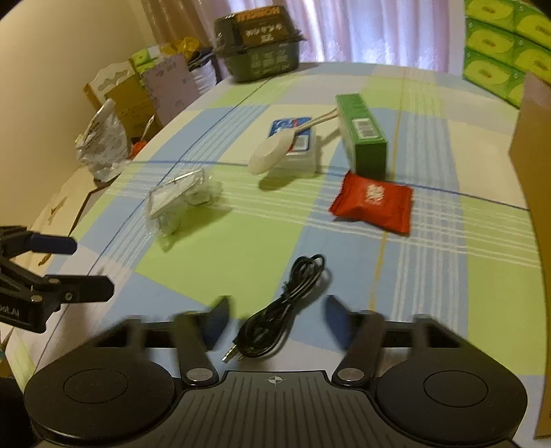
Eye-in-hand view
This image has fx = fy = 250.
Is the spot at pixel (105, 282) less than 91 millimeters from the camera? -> No.
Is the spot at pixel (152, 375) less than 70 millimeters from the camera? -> Yes.
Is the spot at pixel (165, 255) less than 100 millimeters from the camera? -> No.
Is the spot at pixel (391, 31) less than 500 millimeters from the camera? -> No.
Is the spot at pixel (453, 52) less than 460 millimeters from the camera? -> No.
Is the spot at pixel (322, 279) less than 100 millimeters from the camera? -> No.
